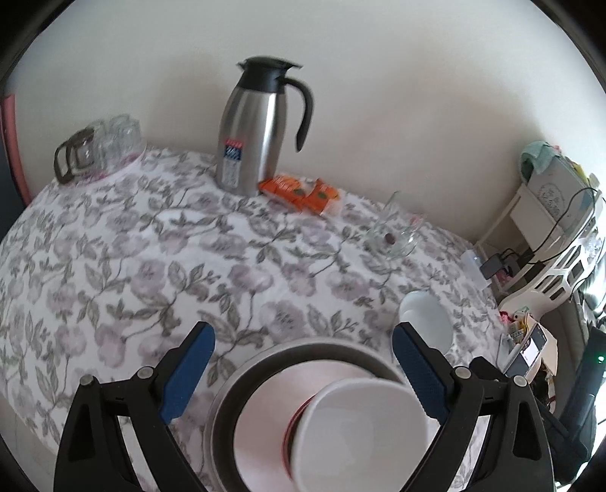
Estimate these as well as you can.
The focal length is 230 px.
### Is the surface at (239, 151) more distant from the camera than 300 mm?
yes

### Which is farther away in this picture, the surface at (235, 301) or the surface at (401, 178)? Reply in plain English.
I think the surface at (401, 178).

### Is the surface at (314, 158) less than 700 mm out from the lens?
yes

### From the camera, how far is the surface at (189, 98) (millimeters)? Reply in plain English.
About 420 mm.

